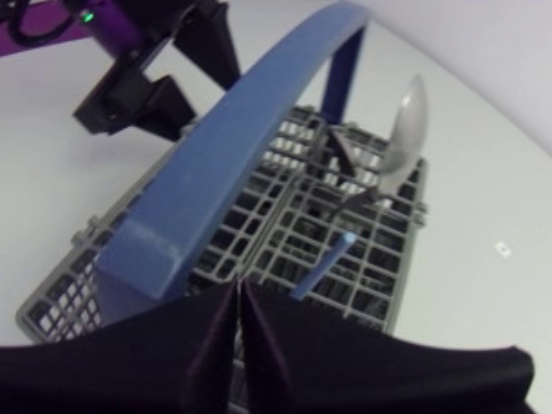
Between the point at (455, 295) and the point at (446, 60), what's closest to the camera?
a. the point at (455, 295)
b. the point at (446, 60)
a

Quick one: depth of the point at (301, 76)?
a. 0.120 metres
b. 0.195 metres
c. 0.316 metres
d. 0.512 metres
a

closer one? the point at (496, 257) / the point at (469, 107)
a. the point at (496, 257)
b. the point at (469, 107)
a

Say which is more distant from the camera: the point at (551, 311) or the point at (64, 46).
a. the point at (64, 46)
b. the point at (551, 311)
a

